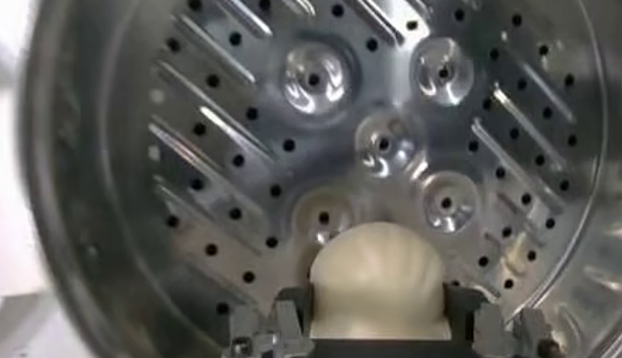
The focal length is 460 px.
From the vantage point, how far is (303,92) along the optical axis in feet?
0.776

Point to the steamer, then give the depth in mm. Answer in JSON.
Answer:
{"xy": [156, 194], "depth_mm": 231}

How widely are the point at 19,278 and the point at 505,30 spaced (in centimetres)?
25.3

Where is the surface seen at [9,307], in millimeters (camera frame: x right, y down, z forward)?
(-232, 100, 379)

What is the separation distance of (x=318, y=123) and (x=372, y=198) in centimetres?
4.9

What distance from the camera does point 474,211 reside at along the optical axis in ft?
0.841

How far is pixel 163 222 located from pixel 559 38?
236mm

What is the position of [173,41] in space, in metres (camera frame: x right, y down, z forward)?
(-0.064, -0.065, 0.227)

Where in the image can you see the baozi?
[379,282]

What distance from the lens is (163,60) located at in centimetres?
22.5

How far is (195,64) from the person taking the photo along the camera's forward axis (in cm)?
22.9

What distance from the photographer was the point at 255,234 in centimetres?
24.2

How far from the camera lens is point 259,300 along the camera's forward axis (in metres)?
0.246

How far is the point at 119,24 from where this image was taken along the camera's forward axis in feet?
0.665

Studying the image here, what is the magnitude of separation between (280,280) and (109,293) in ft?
0.280

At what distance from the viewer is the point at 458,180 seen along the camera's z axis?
253 mm

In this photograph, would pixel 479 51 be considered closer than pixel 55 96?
No

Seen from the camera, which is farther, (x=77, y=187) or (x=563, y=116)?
(x=563, y=116)
